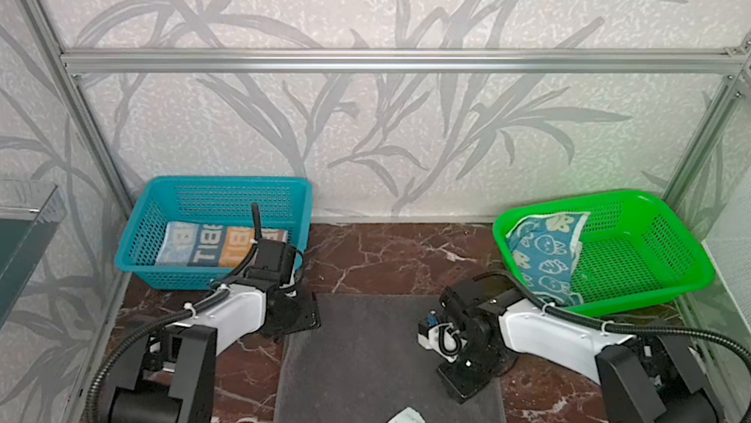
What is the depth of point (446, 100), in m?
1.056
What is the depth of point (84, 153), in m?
1.075
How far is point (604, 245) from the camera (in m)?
1.192
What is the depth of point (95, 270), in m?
1.126
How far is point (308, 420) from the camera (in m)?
0.922
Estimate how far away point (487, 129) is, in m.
1.109
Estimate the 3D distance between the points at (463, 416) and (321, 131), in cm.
61.2
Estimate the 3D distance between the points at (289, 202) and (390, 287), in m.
0.293
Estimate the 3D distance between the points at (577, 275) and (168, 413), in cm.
87.4
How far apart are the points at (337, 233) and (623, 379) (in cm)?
78.6
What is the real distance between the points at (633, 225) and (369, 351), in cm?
64.1
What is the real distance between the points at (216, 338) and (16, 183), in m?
0.549
